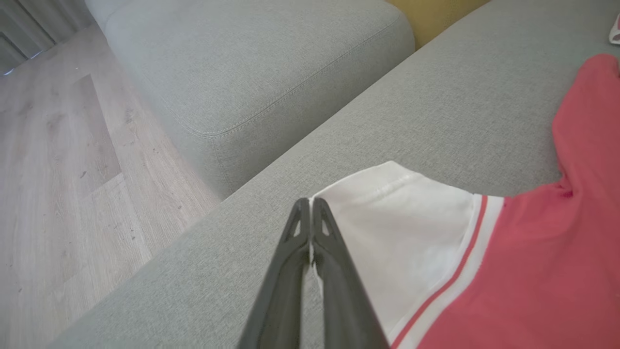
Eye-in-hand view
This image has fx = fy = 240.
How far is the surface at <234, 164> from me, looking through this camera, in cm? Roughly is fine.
It's about 41 cm away.
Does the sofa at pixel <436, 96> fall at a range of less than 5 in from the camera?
no
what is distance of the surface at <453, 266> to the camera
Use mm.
158 mm, roughly.
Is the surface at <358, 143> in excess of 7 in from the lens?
yes
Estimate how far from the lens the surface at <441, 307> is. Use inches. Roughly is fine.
It's roughly 6 in from the lens.
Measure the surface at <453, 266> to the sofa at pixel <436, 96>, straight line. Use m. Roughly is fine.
My estimate is 0.20 m.
